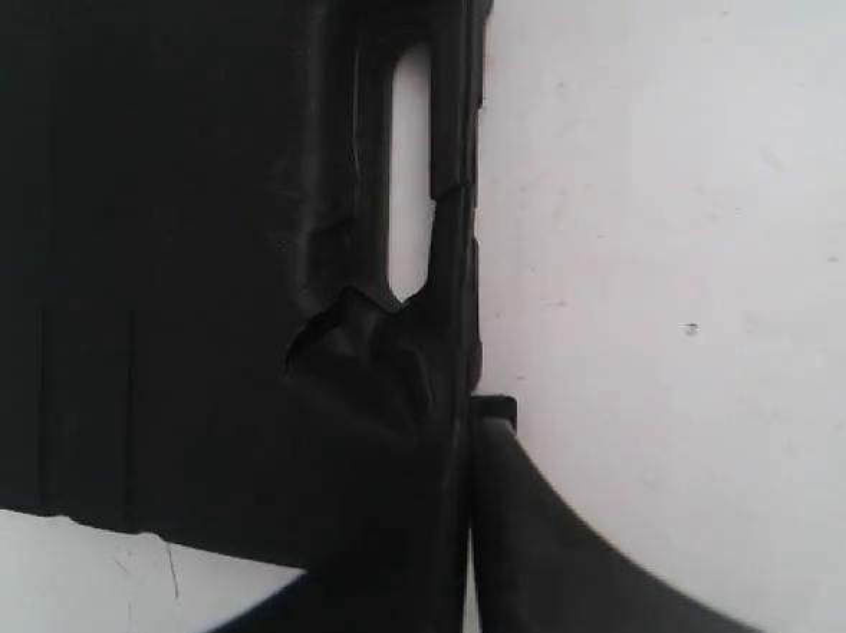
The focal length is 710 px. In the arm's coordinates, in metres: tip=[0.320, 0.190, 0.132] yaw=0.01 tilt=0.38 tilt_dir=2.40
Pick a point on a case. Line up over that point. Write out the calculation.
Case: at (187, 257)
Where the gripper would land: (569, 361)
Gap right in the picture ≈ -0.127 m
Gap up in the picture ≈ 0.036 m
Picture right, in the arm's axes = (cos(yaw), sin(yaw)) = (cos(0.01), sin(0.01)) = (1.000, 0.010)
Picture up, in the arm's axes = (-sin(yaw), cos(yaw)) = (-0.010, 1.000)
Move = gap right · picture right + gap up · picture up = -0.127 · (1.000, 0.010) + 0.036 · (-0.010, 1.000) = (-0.127, 0.035) m
Goal = tip + move = (0.320, 0.190) + (-0.127, 0.035) = (0.193, 0.225) m
Length of the move = √((-0.127)² + 0.035²) = 0.132 m
Already lined up (within 0.02 m)? 0.132 ≥ 0.02, so no
